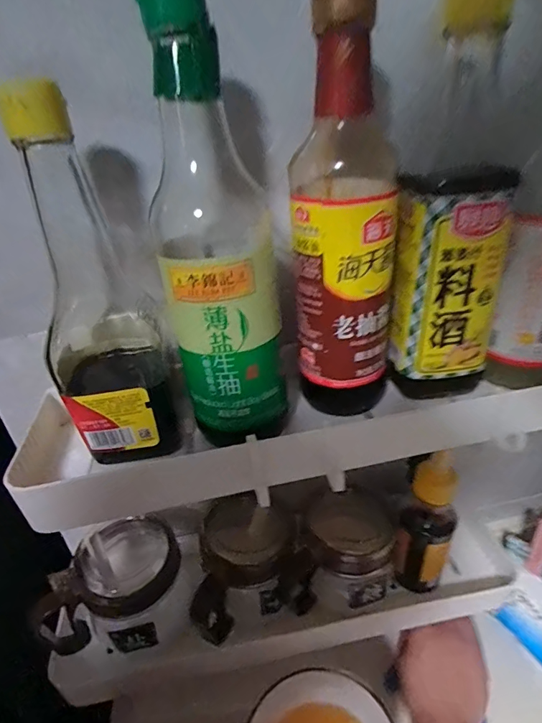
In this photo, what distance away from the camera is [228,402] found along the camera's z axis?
0.836ft

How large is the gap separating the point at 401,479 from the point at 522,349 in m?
0.155

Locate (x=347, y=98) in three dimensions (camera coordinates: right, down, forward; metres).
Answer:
(0.039, -0.135, 0.219)

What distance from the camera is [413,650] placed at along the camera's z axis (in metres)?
0.381

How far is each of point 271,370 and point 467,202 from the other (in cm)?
14.5

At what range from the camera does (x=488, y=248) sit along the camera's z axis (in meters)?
0.250

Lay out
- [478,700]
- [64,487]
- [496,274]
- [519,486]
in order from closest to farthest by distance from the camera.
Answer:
[64,487], [496,274], [478,700], [519,486]

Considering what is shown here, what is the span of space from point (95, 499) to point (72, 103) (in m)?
0.209

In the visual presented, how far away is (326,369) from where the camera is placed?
0.926ft

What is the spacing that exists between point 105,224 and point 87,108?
0.061 m

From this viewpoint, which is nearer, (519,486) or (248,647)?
(248,647)

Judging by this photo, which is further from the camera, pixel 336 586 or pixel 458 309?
pixel 336 586

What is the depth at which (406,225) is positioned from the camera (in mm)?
259

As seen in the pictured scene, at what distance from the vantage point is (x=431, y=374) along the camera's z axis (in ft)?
0.966

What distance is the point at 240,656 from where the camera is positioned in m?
0.324

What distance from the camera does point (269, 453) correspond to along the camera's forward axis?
247mm

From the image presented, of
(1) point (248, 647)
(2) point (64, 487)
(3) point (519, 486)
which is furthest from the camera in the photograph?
(3) point (519, 486)

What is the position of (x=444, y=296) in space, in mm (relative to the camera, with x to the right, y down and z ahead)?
(108, -40, 264)

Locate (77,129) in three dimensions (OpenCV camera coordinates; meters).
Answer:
(-0.108, -0.129, 0.234)

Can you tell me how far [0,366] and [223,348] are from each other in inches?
7.53

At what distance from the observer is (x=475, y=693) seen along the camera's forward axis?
0.371 meters

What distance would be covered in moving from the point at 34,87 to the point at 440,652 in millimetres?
496
